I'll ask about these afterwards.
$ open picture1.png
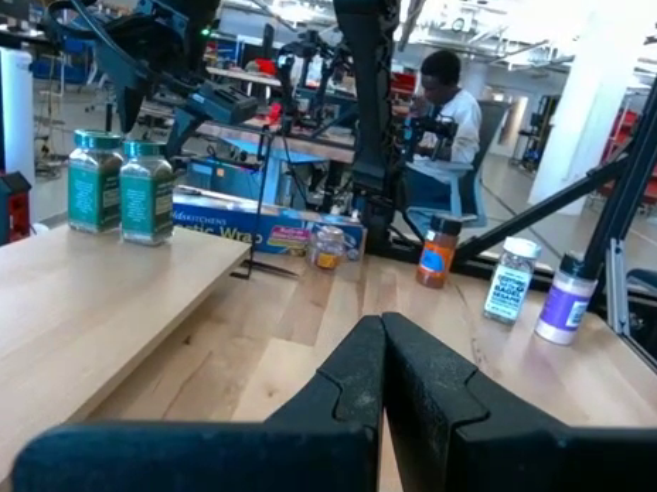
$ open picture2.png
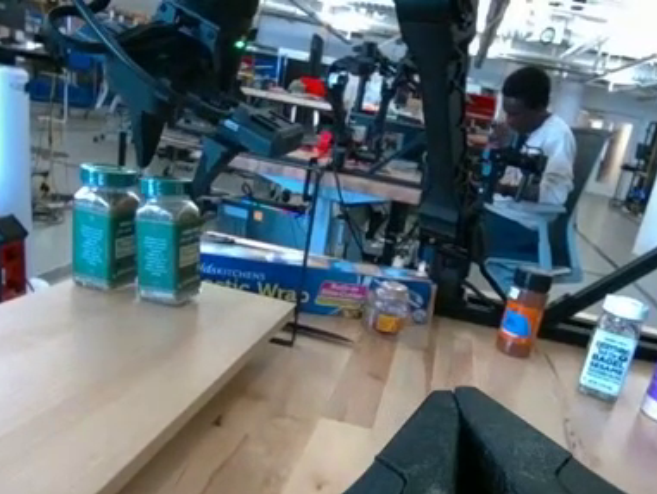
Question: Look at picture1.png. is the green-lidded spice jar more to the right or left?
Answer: Left.

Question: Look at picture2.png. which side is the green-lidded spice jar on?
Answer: Left.

